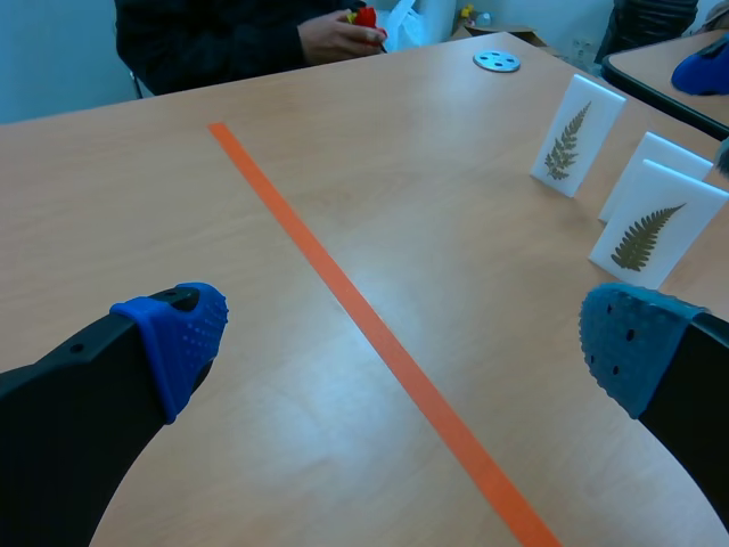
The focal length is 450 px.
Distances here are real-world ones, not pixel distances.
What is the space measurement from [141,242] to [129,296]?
2.42 inches

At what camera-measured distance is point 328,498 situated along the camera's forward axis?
10.54 inches

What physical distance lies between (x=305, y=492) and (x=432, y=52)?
0.68 m

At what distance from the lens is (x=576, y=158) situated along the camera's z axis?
46.6cm

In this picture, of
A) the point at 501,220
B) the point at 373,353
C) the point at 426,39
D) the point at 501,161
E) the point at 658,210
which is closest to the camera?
the point at 373,353

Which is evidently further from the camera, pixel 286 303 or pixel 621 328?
pixel 286 303

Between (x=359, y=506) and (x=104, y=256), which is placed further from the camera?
(x=104, y=256)

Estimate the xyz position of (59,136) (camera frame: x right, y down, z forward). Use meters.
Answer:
(-0.337, -0.161, 0.484)

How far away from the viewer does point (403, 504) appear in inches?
10.60

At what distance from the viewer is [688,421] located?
83 millimetres

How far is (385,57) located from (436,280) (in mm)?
455

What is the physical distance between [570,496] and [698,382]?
9.48 inches

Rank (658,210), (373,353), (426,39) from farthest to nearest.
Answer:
1. (426,39)
2. (658,210)
3. (373,353)

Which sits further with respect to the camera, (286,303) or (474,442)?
(286,303)

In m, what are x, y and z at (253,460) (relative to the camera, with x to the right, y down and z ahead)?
(-0.072, 0.111, 0.279)

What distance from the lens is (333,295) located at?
370 mm

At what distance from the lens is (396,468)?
0.28 meters

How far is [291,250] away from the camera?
1.313 feet

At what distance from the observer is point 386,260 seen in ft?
1.32

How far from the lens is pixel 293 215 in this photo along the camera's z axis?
43.0 cm

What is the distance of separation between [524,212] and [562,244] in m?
0.05

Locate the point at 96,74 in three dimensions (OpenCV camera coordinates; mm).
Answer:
(-556, -426, 906)

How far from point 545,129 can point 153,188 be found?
1.568 feet
